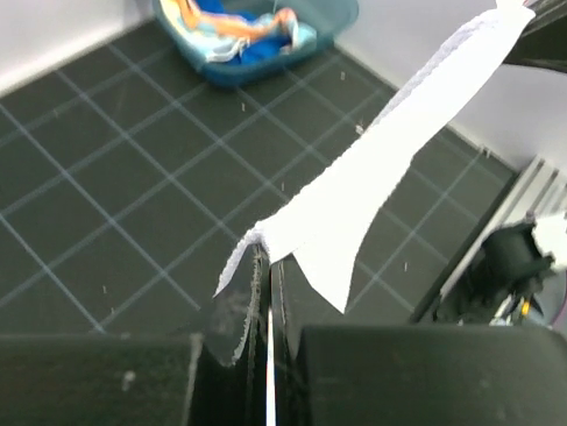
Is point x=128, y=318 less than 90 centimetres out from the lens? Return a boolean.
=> True
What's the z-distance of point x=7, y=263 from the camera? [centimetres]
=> Approximately 59.1 centimetres.
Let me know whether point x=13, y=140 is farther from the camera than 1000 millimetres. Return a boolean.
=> False
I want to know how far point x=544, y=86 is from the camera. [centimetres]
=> It's roughly 76.2 centimetres from the lens.
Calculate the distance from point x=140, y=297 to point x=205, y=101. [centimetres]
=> Around 35.6 centimetres, point to point.
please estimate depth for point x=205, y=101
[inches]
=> 30.8 inches, roughly.
